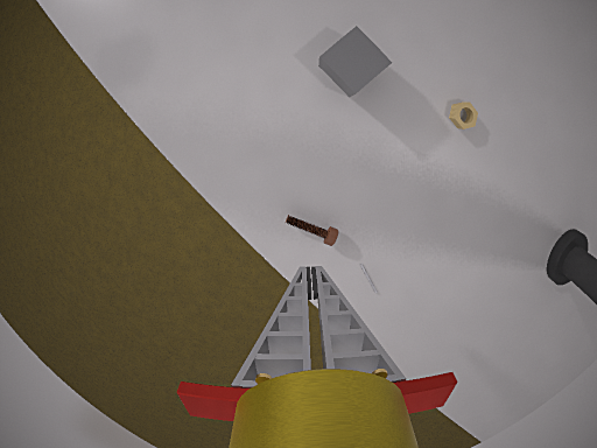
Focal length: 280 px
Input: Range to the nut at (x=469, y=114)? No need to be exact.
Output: 23 centimetres
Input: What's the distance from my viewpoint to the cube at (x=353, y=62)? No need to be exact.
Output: 19 centimetres
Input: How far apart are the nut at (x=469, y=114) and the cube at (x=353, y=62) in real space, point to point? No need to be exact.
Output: 14 centimetres
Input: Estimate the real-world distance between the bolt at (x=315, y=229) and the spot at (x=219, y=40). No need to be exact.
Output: 22 centimetres
